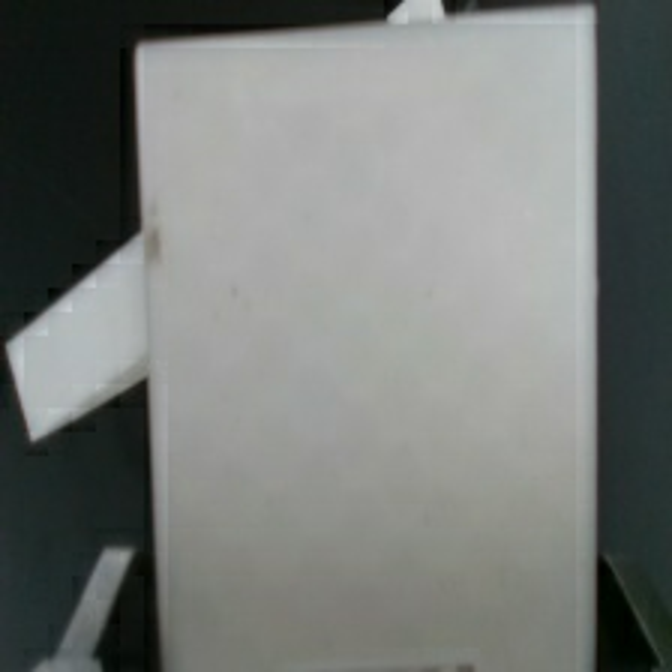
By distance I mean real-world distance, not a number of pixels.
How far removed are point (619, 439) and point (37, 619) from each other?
29.4 cm

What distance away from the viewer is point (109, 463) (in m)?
0.242

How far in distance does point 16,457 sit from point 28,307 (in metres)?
0.045

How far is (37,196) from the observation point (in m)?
0.240

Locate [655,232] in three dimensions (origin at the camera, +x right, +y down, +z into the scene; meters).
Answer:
(0.140, -0.025, 0.211)

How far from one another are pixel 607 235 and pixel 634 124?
2.9cm

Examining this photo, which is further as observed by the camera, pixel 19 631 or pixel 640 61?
pixel 19 631

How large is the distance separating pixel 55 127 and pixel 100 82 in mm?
27

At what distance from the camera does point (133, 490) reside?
241 mm

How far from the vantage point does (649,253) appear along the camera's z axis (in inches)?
8.35

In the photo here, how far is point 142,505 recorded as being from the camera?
0.792 feet

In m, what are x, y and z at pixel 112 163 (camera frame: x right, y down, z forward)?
(-0.113, -0.047, 0.235)

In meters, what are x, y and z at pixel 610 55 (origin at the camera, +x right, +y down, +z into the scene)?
(0.119, -0.069, 0.210)

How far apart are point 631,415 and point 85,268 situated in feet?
0.867

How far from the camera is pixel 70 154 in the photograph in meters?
0.237

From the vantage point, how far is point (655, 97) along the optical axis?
0.209 metres

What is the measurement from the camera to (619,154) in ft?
0.694

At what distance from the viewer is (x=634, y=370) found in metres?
0.215
